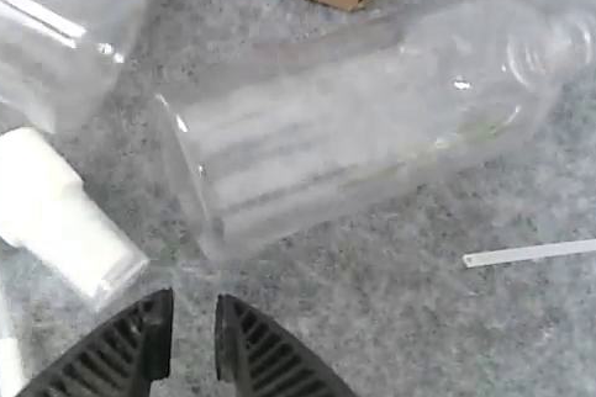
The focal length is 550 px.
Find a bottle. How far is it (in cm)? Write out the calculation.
Pixel: (298, 137)
Edge pixels: (354, 25), (418, 185)
Apparent span = sqrt((418 - 354)^2 + (185 - 25)^2) = 172 px
Physical span ≈ 4.8 cm
Distance = focal length * physical span / apparent span = 550 * 4.8 / 172 = 15.3 cm
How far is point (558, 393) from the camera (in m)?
0.15
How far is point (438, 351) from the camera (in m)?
0.15
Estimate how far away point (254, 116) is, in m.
0.15
